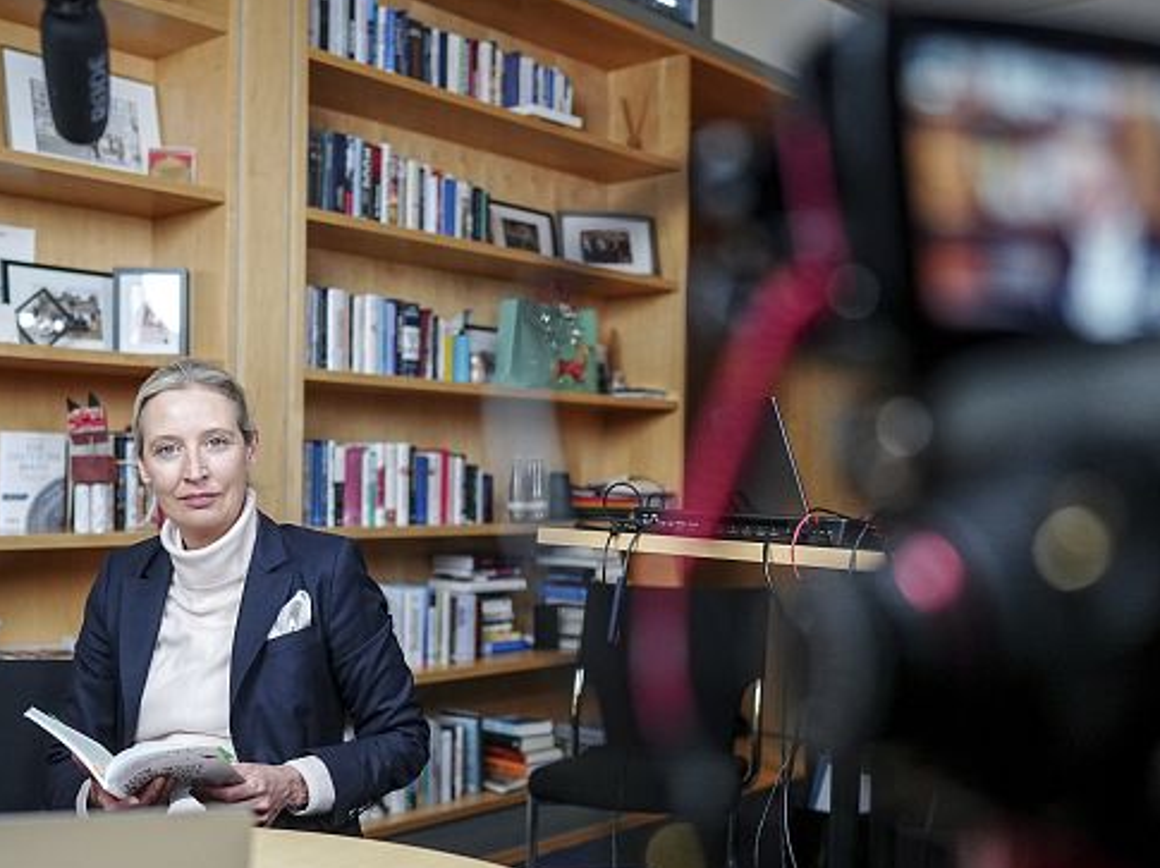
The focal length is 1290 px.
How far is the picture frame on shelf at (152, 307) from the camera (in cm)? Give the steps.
Edge pixels: (152, 268), (152, 355)
True span ≈ 20.1 cm
Span in the image = 355 - 268 = 87 px
Distance from the camera = focal length × true span / span in the image = 1290 × 20.1 / 87 = 298.0 cm
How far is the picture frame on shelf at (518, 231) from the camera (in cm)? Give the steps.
Edge pixels: (488, 221), (557, 238)
True span ≈ 22.0 cm
Span in the image = √((557 - 488)² + (238 - 221)²) = 71 px
Distance from the camera = focal length × true span / span in the image = 1290 × 22.0 / 71 = 399.7 cm
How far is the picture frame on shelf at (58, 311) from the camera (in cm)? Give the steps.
Edge pixels: (2, 301), (115, 301)
True span ≈ 25.4 cm
Span in the image = 115 - 2 = 113 px
Distance from the camera = focal length × true span / span in the image = 1290 × 25.4 / 113 = 290.0 cm
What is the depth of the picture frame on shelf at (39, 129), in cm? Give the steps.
Edge pixels: (3, 97), (160, 128)
True span ≈ 36.0 cm
Span in the image = √((160 - 3)² + (128 - 97)²) = 160 px
Distance from the camera = focal length × true span / span in the image = 1290 × 36.0 / 160 = 290.2 cm
